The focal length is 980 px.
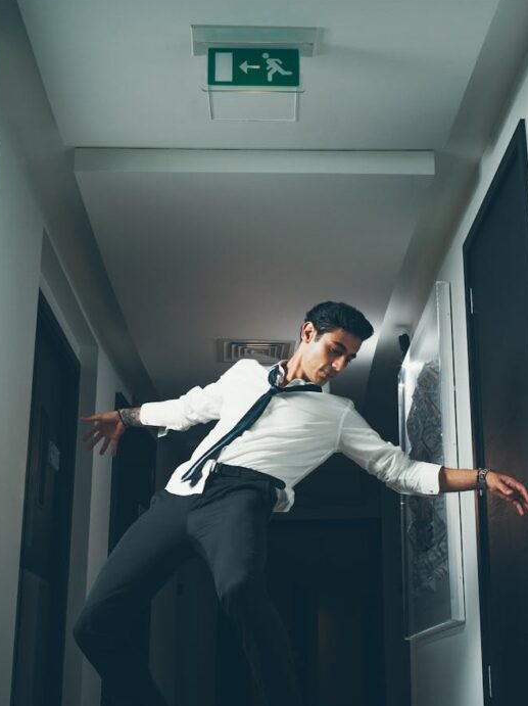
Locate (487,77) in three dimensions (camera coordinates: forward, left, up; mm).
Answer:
(3247, -732, 903)

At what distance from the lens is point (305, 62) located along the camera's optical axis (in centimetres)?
314

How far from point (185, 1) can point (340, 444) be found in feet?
4.43

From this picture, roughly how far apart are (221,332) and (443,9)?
9.84ft

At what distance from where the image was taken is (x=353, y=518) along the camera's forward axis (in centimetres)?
978

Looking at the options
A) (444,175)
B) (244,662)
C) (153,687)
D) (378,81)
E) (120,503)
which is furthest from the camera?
(244,662)

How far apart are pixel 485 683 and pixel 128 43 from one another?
243cm

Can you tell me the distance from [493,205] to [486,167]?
23cm

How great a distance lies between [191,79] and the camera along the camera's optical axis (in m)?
3.23

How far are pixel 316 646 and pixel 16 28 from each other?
1006 centimetres

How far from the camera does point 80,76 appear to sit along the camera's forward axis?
10.7ft

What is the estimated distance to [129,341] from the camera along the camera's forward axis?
5.94 meters

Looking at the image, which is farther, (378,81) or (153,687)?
(378,81)

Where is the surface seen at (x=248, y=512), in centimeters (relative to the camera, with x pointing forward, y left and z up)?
(239, 4, -39)

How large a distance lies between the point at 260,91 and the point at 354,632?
10128 millimetres

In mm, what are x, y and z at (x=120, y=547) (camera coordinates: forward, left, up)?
(2500, 367, -495)

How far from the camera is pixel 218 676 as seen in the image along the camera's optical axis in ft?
32.2

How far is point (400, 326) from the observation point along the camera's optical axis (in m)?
5.56

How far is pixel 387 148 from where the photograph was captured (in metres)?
3.71

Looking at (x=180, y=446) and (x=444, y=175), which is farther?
(x=180, y=446)

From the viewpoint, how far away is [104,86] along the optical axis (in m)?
3.31

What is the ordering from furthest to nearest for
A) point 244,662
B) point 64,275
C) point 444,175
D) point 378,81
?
point 244,662, point 64,275, point 444,175, point 378,81

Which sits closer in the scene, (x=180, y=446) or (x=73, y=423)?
(x=73, y=423)
